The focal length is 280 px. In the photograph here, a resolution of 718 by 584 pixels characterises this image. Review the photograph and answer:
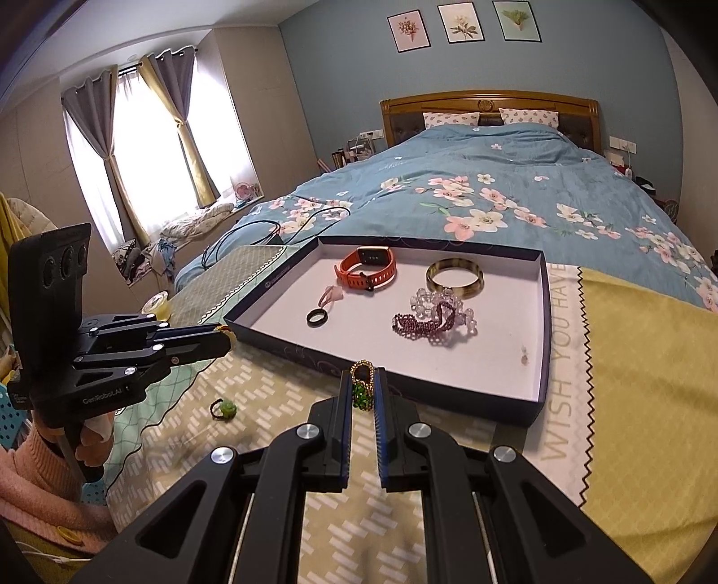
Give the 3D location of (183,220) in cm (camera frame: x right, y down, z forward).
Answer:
(-150.4, -77.4, 190.7)

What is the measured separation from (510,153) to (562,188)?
613 mm

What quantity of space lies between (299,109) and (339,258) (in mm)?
2880

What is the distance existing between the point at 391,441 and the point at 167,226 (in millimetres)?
2547

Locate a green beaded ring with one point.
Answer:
(225, 409)

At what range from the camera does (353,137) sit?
2315 millimetres

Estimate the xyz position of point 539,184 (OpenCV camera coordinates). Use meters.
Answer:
(0.626, -0.444, 0.742)

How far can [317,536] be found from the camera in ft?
0.403

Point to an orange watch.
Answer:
(366, 267)

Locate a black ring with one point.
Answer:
(317, 317)

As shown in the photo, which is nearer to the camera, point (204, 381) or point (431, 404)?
point (431, 404)

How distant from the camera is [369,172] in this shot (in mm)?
1140

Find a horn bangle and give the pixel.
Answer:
(454, 277)

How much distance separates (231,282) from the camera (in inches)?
16.03

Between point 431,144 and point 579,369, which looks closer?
point 579,369

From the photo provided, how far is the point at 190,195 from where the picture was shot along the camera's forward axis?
2.043 m

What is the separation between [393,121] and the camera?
6.336ft

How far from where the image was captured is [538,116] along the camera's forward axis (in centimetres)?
119.5

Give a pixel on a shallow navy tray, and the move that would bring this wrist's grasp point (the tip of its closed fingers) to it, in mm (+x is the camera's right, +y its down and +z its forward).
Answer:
[545, 315], offset (149, -33, 58)

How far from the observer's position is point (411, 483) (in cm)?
6.7

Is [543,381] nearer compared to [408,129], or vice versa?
[543,381]

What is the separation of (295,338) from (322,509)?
0.548 ft
